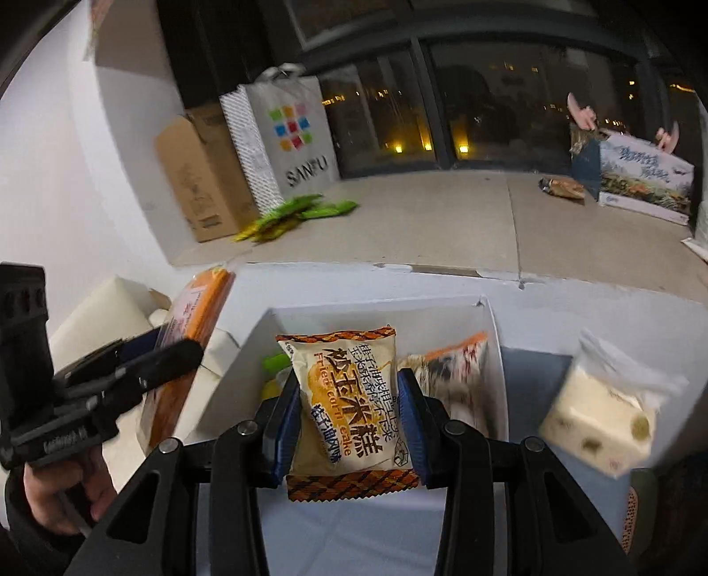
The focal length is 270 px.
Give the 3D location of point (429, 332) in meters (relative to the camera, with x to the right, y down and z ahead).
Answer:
(0.098, 0.031, 0.321)

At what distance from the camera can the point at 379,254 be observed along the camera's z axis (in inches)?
15.16

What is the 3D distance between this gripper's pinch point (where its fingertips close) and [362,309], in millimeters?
203

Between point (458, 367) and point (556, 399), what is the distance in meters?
0.114

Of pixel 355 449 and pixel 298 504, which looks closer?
pixel 355 449

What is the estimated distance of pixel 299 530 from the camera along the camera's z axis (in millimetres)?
224

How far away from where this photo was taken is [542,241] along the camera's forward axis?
1.008 ft

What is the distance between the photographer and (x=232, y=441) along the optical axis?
6.5 cm

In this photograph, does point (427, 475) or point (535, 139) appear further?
point (535, 139)

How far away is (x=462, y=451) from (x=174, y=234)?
92.1 centimetres

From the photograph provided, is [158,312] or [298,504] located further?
[158,312]

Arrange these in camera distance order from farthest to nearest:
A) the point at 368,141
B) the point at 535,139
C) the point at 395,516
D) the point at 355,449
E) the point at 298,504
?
the point at 368,141
the point at 535,139
the point at 298,504
the point at 395,516
the point at 355,449

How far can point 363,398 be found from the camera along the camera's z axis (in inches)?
3.86

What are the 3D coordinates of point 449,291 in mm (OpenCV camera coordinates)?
(129, -19, 332)

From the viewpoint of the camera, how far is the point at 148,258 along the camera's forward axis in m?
0.801

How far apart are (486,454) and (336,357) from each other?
6.6 cm

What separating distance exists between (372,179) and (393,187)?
15.9cm

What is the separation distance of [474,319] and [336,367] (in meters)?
0.239

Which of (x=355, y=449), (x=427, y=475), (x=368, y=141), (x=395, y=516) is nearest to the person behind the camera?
(x=427, y=475)

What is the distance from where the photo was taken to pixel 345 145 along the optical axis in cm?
81.2

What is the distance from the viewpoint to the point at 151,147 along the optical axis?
56.7 cm

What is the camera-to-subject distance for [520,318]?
0.302 m

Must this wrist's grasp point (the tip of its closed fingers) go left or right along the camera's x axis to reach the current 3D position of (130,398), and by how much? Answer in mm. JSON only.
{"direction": "left", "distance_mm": 104}

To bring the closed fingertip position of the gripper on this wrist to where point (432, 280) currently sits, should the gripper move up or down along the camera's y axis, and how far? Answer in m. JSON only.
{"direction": "up", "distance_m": 0.070}

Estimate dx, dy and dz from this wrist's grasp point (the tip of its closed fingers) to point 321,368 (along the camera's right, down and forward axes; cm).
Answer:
(-1.2, -1.3, -2.6)

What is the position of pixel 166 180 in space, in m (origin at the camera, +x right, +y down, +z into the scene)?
(-0.574, -0.398, 0.645)

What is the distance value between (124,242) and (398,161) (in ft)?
3.779
